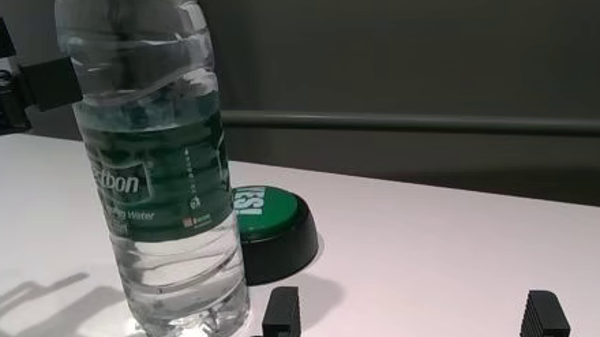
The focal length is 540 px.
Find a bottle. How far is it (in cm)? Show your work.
Position in the image: (157, 137)
Edges: (82, 138), (220, 107)
Apparent size = √((220 - 82)² + (138 - 107)²) = 141 px
Actual size ≈ 6.0 cm
Depth = focal length · actual size / apparent size = 540 · 6.0 / 141 = 23.0 cm
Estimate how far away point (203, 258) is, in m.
0.27
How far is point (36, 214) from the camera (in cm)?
42.0
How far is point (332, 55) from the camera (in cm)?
89.1
